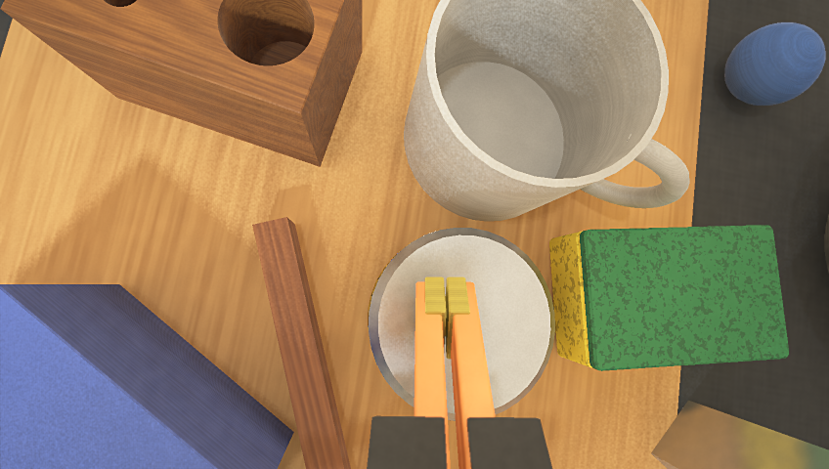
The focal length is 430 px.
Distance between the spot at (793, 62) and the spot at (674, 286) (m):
0.135m
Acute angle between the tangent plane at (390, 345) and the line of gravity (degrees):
90°
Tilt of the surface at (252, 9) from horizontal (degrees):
90°
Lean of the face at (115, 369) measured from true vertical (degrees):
0°
